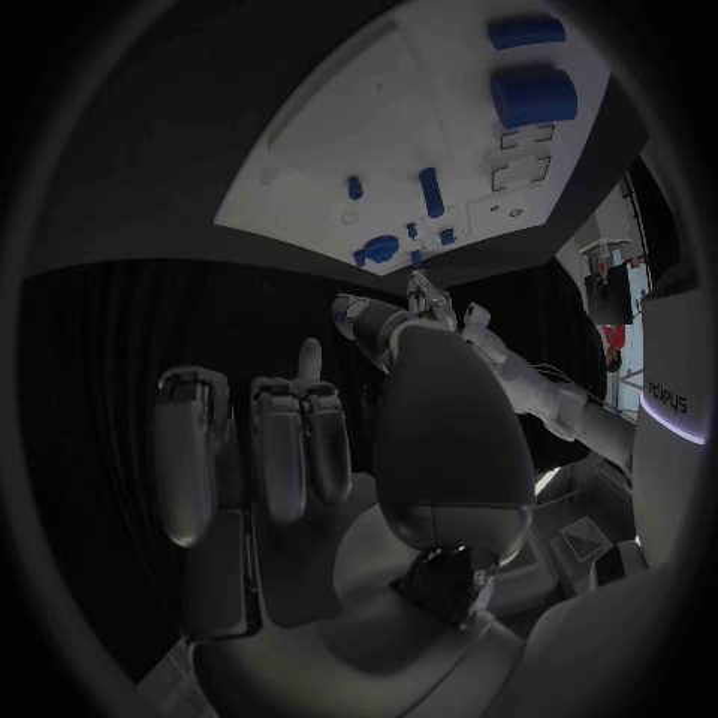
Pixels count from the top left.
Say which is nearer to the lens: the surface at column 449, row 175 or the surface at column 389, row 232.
The surface at column 449, row 175
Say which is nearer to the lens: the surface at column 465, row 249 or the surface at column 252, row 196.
The surface at column 252, row 196
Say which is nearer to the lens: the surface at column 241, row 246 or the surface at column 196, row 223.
The surface at column 196, row 223
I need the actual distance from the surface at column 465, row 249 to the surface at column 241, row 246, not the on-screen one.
44.8 centimeters
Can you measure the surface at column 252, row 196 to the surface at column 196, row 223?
8.0 centimeters
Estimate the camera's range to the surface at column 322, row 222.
23.6 centimeters
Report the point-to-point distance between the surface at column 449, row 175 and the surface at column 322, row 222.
15.9 centimeters
